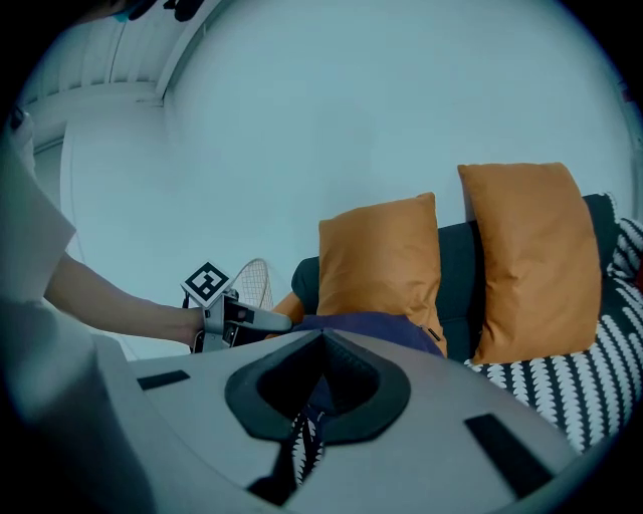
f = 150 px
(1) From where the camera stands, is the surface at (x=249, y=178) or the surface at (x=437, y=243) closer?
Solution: surface at (x=437, y=243)
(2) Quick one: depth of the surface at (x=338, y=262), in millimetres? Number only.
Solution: 407
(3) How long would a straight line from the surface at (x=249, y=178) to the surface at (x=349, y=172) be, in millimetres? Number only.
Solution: 517
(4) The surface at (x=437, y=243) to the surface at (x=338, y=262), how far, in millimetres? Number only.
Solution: 265
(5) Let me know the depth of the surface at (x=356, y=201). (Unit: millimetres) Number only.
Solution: 527
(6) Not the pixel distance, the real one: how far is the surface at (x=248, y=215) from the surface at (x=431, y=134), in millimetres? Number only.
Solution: 890
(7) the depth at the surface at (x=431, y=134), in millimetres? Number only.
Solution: 332
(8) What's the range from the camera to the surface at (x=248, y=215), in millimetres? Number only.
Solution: 788
